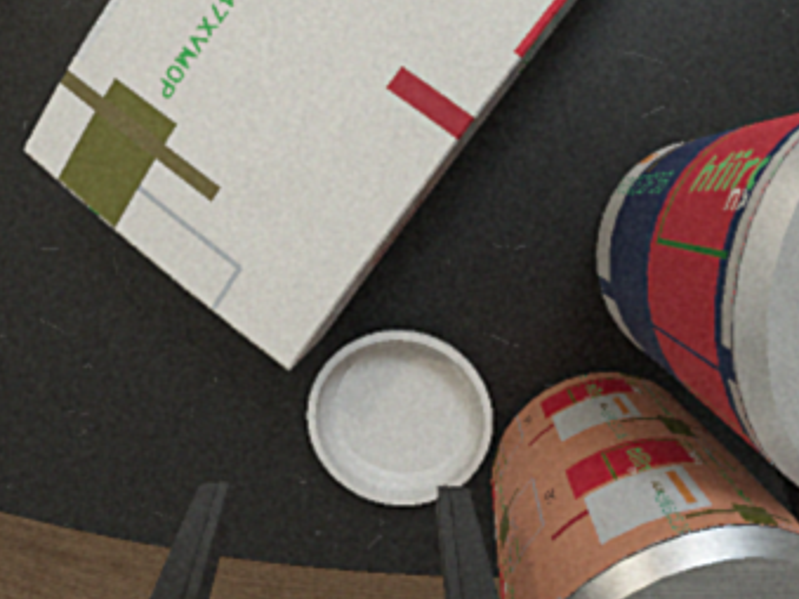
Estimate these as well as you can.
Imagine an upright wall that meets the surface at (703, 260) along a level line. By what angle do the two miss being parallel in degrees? 0°
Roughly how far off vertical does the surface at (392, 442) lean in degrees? 90°
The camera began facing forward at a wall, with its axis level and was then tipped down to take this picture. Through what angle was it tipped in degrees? 79°
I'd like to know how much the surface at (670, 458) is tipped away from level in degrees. 90°
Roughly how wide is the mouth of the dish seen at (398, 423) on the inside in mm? 54 mm
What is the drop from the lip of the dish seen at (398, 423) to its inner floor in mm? 11 mm
